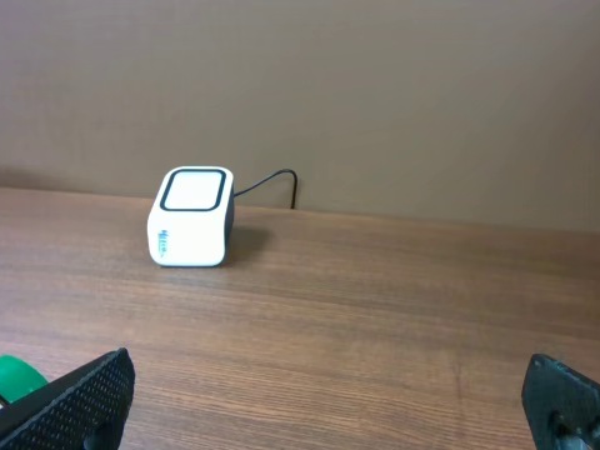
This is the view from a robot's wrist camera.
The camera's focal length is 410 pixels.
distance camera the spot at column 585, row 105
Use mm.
500
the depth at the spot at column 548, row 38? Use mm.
477
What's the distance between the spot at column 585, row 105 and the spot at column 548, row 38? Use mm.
103
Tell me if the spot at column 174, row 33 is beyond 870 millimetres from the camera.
no
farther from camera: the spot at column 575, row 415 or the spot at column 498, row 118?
spot at column 498, row 118
